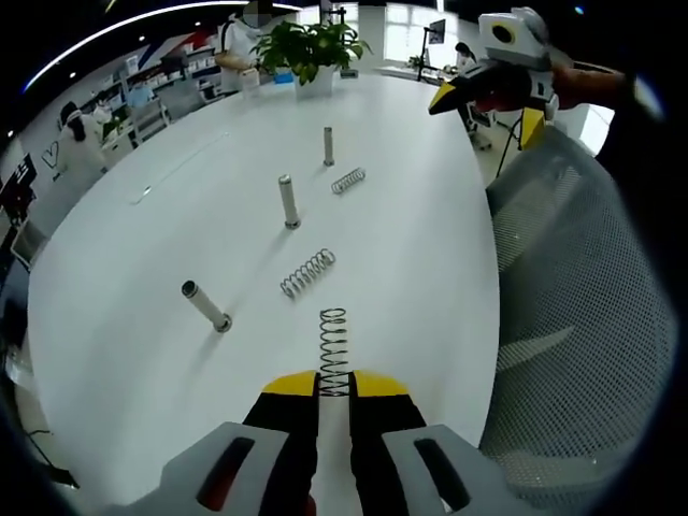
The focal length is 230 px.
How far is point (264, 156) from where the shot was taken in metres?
0.342

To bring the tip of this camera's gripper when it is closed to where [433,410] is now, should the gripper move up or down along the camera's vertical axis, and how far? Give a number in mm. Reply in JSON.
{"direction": "down", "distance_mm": 44}

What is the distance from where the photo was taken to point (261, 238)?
227 millimetres

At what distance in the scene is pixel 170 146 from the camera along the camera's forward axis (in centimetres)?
46.4

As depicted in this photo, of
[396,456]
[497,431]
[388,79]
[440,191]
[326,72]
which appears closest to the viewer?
[396,456]

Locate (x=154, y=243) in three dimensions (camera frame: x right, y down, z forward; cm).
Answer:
(-24.3, -3.3, 22.8)

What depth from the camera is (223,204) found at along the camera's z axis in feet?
0.864

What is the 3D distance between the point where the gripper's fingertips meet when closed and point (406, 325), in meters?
0.077

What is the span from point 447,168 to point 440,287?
0.246m

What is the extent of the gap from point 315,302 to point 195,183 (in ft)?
0.995

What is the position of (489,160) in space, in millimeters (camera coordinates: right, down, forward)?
(1844, -1308, 2095)

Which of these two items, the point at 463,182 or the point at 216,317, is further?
the point at 463,182

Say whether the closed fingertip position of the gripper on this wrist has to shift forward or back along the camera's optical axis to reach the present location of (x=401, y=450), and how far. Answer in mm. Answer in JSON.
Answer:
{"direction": "back", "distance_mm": 69}

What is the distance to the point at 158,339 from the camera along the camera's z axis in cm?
15.6

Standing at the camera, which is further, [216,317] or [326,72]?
[326,72]

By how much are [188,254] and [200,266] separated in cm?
2.9

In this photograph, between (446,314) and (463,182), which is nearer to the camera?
(446,314)

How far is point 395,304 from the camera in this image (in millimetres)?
182

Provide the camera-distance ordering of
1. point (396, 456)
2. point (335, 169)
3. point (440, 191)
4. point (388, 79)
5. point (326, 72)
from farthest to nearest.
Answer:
point (388, 79)
point (326, 72)
point (335, 169)
point (440, 191)
point (396, 456)

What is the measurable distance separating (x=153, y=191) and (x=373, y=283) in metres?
0.431

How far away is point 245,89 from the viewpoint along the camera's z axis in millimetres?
661

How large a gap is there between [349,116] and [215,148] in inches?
12.84

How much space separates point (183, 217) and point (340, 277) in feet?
0.766

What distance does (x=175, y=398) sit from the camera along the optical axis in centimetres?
12.8

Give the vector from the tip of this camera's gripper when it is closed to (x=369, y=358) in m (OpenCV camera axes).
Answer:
(0.019, 0.008, 0.041)

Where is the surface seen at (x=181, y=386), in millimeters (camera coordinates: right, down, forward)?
(-128, 97, 135)

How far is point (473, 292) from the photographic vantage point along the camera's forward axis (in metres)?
0.187
